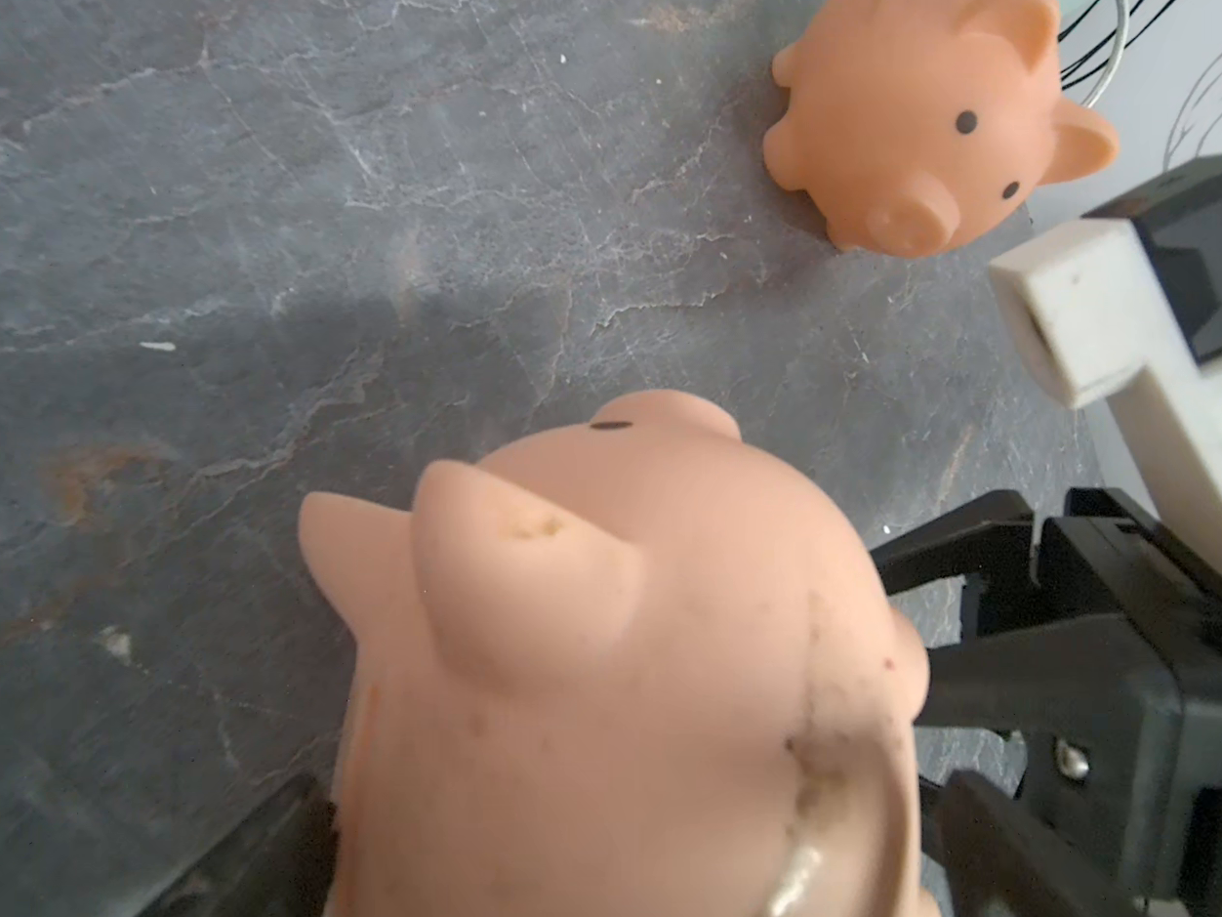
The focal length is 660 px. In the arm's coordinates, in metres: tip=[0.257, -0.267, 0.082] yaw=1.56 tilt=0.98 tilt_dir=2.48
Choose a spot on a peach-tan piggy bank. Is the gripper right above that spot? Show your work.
Peach-tan piggy bank: pixel (928, 126)
Spot straight below the gripper: (634, 787)
Error right in the image ≈ 0.142 m
Error up in the image ≈ 0.177 m
Image right, in the arm's axes = (cos(yaw), sin(yaw)) = (cos(1.56), sin(1.56)) = (0.011, 1.000)
Image up, in the arm's axes = (-sin(yaw), cos(yaw)) = (-1.000, 0.011)
Move = error right × image right + error up × image up = 0.142 × (0.011, 1.000) + 0.177 × (-1.000, 0.011) = (-0.175, 0.144) m
Goal = tip + move = (0.257, -0.267) + (-0.175, 0.144) = (0.082, -0.123) m
Length of the move = √((-0.175)² + 0.144²) = 0.227 m
Lined up (within 0.02 m)? 0.227 ≥ 0.02, so no
